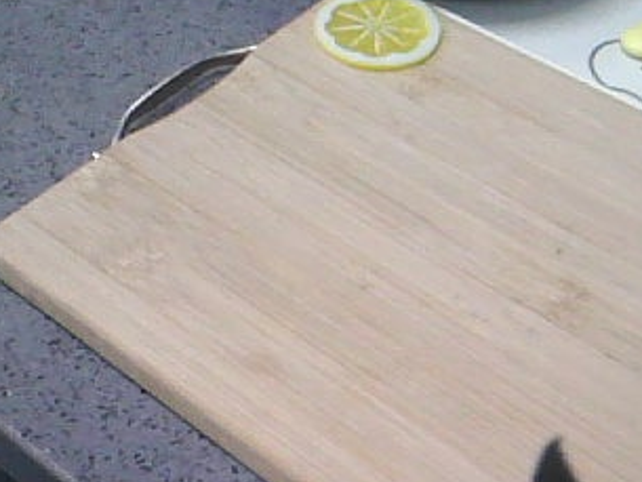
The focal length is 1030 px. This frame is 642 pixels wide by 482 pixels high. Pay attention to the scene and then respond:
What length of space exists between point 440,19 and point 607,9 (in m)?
0.097

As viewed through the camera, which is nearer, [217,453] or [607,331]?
[217,453]

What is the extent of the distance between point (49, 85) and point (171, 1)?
0.084 m

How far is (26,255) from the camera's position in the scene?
15.18 inches

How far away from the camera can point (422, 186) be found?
0.417 metres

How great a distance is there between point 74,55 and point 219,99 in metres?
0.086

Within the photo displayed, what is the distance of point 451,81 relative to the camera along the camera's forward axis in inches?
18.24

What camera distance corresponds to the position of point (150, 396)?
361 mm

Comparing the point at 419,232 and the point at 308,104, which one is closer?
the point at 419,232

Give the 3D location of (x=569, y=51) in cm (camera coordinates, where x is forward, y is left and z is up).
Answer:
(50.6, -12.0, 9.1)

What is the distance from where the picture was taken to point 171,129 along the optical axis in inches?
17.05

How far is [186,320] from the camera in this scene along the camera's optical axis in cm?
36.7

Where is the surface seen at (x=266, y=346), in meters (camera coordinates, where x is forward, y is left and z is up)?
(0.361, 0.019, -0.037)

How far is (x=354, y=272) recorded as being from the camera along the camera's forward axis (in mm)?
385

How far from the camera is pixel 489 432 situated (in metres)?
0.340

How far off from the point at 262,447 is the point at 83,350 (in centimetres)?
8.2

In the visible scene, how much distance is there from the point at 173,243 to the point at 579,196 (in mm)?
163

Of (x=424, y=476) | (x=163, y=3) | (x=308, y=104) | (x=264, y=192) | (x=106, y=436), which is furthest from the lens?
(x=163, y=3)

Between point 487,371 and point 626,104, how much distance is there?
0.539 ft

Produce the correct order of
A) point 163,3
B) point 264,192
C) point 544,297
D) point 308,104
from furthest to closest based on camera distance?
point 163,3
point 308,104
point 264,192
point 544,297

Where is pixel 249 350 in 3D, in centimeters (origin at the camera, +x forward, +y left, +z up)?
(36.0, 2.5, -3.8)

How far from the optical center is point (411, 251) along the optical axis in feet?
1.290
